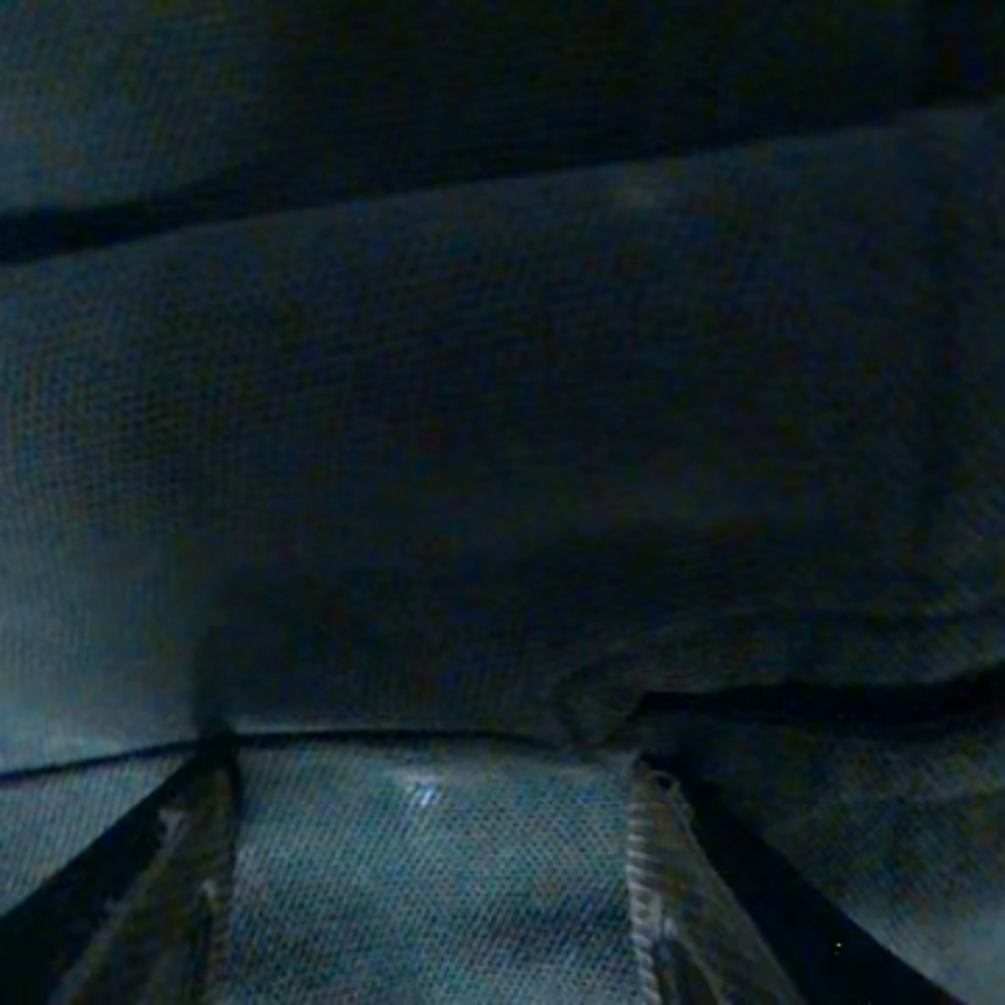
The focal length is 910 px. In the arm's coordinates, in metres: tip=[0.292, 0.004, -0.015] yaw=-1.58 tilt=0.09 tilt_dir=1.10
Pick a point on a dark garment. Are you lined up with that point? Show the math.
Dark garment: at (548, 470)
Where the gripper would land: (437, 823)
Offset right in the picture ≈ 0.010 m
Offset up in the picture ≈ 0.041 m
Picture right, in the arm's axes = (cos(yaw), sin(yaw)) = (cos(-1.58), sin(-1.58)) = (-0.009, -1.000)
Picture up, in the arm's axes = (-sin(yaw), cos(yaw)) = (1.000, -0.009)
Move = offset right · picture right + offset up · picture up = 0.010 · (-0.009, -1.000) + 0.041 · (1.000, -0.009) = (0.041, -0.010) m
New position = tip + move = (0.292, 0.004) + (0.041, -0.010) = (0.333, -0.006) m
Length of the move = √(0.041² + (-0.010)²) = 0.042 m
Lined up (within 0.02 m)? 0.042 ≥ 0.02, so no
